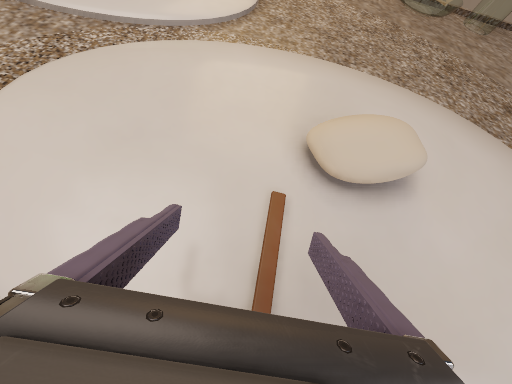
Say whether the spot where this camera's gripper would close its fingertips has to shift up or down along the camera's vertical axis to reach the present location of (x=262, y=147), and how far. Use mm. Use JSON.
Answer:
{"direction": "up", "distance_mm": 111}

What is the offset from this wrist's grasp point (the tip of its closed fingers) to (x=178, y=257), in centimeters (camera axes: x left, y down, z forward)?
(8.3, 4.1, 4.5)

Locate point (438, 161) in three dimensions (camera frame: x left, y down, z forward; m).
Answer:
(-0.353, -0.059, 0.407)

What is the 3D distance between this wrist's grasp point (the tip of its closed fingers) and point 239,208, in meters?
0.090

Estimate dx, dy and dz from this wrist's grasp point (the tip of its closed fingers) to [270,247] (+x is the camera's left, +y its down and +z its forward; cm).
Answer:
(-2.7, 3.3, 6.1)

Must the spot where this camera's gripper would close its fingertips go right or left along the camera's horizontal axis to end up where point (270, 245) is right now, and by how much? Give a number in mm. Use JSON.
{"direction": "right", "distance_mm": 27}

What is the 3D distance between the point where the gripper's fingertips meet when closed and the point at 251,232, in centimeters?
7.6

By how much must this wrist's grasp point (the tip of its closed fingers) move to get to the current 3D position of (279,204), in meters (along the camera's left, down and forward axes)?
(-0.042, -0.019, 0.092)

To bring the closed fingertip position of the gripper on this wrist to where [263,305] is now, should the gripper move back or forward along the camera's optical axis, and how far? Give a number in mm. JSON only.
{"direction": "forward", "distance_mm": 30}

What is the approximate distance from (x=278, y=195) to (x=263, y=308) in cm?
14.4

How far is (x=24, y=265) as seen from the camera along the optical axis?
224 mm

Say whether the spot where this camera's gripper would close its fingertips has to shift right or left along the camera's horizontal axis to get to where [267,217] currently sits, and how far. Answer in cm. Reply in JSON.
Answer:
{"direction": "right", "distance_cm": 2.5}

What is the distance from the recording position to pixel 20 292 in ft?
0.232

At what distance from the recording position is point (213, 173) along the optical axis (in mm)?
311

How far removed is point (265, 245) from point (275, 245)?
1.3cm

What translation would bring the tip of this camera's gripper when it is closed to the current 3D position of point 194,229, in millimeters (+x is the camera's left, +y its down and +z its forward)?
(70, 11, 64)

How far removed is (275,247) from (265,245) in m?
0.013

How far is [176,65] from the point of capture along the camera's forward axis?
1.343ft

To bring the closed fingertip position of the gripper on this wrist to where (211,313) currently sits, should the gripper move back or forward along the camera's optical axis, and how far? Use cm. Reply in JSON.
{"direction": "back", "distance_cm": 13.8}

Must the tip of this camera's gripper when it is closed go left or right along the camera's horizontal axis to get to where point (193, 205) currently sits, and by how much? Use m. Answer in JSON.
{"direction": "left", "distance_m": 0.075}
